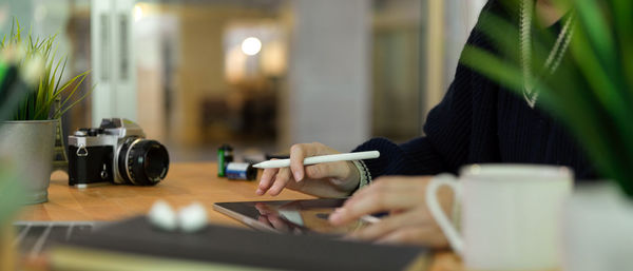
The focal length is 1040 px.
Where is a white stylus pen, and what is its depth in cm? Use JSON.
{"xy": [320, 159], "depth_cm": 132.2}
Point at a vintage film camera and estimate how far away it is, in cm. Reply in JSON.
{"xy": [115, 155], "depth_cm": 148.0}
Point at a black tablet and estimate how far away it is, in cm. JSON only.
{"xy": [291, 215], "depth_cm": 112.5}
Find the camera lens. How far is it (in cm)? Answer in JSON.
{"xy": [142, 161], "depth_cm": 145.0}
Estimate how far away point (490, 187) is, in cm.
90.9
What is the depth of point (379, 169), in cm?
143.4
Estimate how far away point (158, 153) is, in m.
1.50
